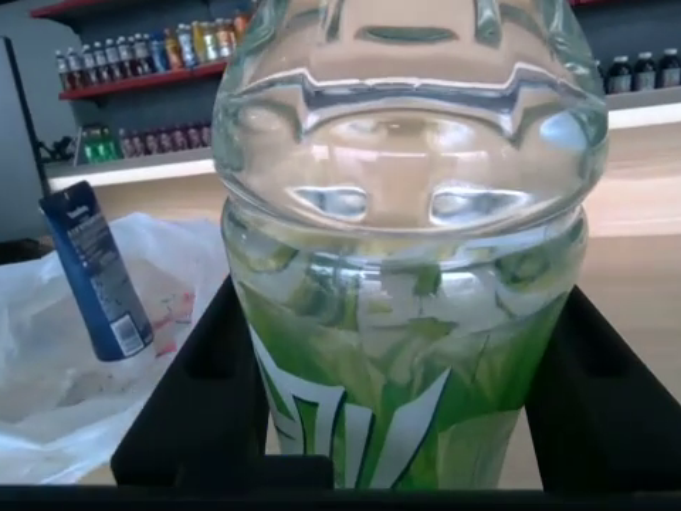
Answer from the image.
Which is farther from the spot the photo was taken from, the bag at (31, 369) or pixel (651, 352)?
The bag at (31, 369)

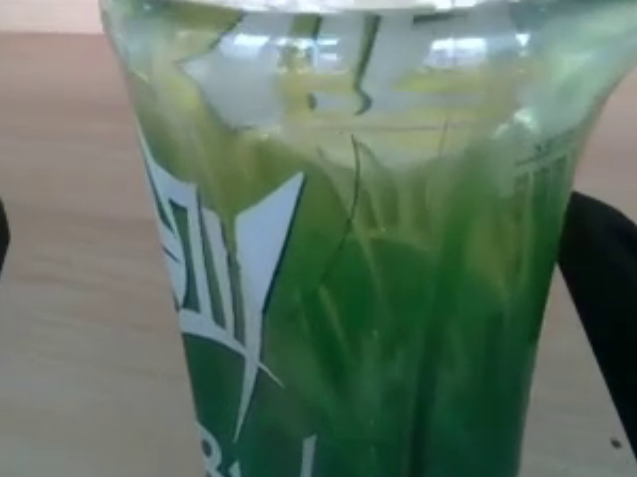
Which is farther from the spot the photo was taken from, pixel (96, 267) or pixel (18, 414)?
Pixel (96, 267)

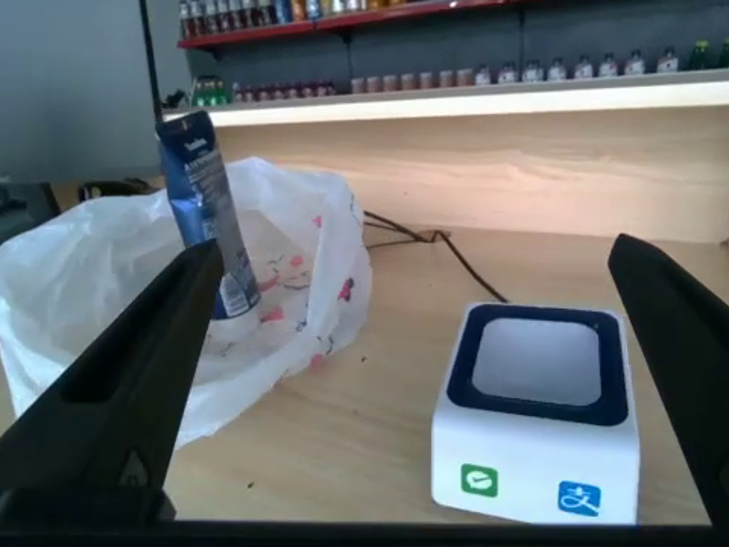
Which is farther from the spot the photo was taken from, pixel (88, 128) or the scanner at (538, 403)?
Pixel (88, 128)

